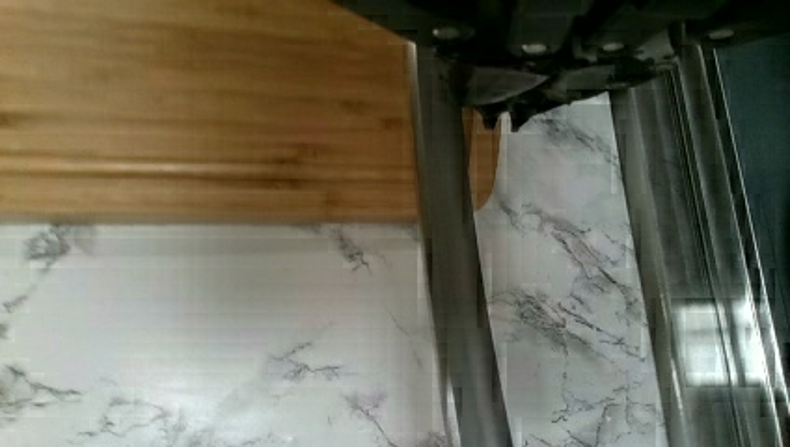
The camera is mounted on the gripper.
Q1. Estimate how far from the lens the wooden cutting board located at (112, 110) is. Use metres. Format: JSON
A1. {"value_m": 0.241}

